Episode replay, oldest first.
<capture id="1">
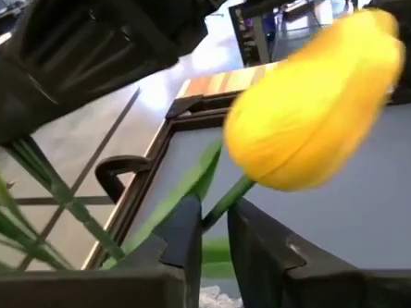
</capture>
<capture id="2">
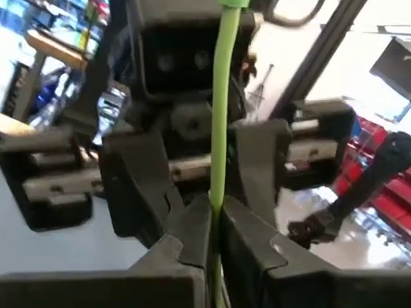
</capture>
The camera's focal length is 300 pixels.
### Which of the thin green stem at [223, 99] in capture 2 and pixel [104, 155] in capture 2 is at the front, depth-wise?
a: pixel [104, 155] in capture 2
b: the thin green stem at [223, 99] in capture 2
b: the thin green stem at [223, 99] in capture 2

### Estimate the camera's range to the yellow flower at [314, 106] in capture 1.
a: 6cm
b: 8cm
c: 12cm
b: 8cm

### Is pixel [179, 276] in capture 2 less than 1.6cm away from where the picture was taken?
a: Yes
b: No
b: No

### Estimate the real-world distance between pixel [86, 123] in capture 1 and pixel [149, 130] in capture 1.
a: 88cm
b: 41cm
a: 88cm

